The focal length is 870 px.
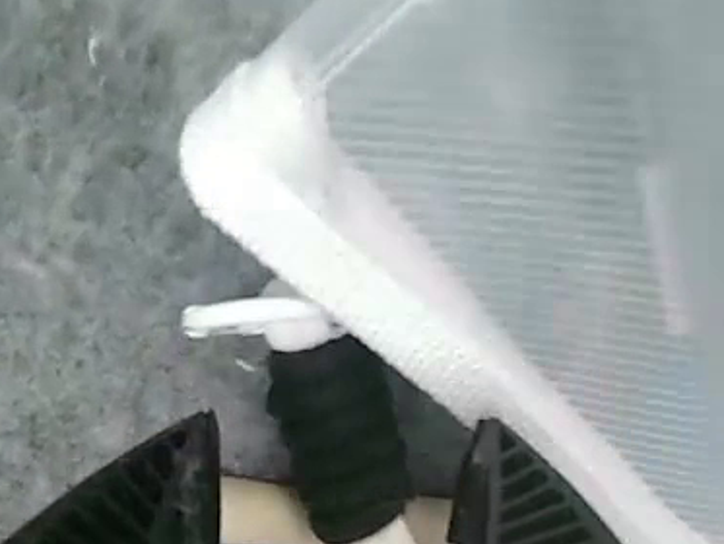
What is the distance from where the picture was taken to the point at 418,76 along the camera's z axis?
0.130 m

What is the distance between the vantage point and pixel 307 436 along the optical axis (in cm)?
13.6

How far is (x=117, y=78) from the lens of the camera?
0.415 ft

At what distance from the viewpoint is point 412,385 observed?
0.487 feet

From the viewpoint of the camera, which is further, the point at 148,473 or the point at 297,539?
the point at 297,539

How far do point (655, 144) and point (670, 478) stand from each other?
6.1cm

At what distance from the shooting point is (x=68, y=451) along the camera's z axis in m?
0.147

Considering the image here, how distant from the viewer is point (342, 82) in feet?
0.425

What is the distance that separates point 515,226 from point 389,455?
41 mm

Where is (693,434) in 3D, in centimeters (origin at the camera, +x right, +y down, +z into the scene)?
(5.7, 2.8, 15.7)

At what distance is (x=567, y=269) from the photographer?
0.472 feet

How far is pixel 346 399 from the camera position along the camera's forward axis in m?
0.134

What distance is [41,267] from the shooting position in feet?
0.443

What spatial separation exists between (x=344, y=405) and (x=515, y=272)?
0.115ft

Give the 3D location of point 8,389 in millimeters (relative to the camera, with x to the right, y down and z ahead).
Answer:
(-59, 20, 142)

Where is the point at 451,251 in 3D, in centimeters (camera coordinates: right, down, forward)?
(1.4, -0.3, 14.1)

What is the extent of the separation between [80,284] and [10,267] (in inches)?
0.44

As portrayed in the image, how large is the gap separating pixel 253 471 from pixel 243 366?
21mm
